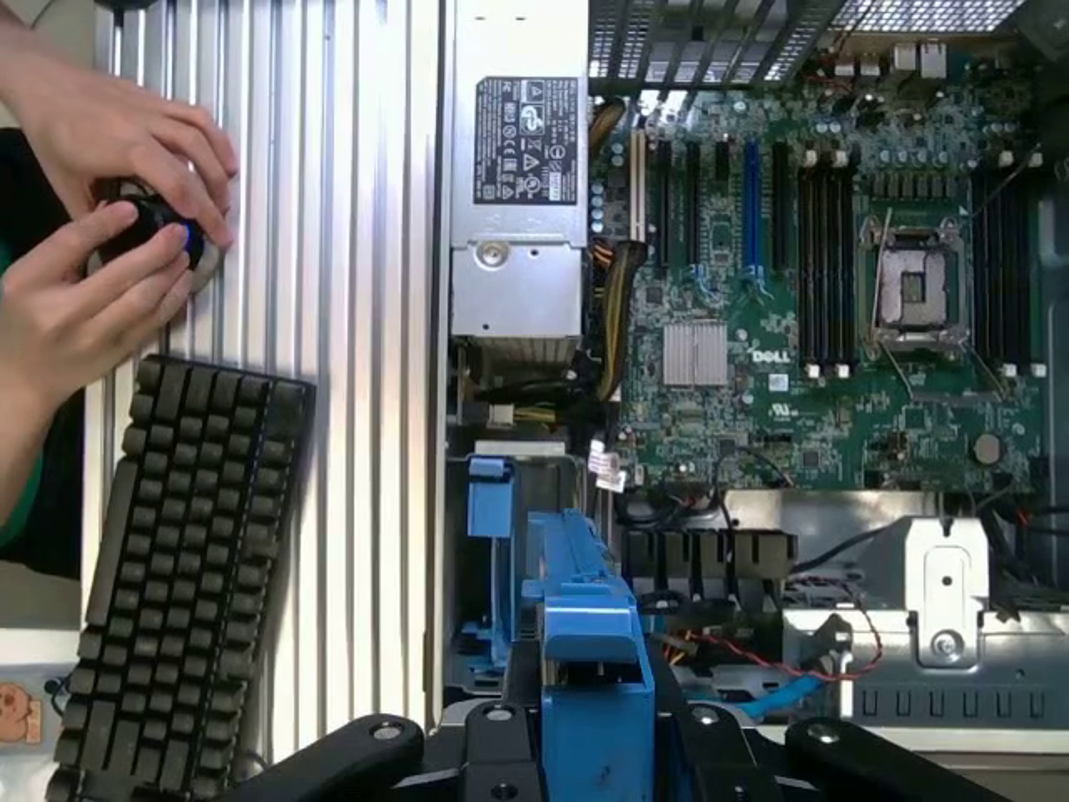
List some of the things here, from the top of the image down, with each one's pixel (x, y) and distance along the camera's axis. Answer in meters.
1. silver power supply unit: [520, 161], 0.317 m
2. open computer server chassis: [802, 261], 0.456 m
3. green motherboard: [839, 286], 0.455 m
4. black keyboard: [202, 488], 0.444 m

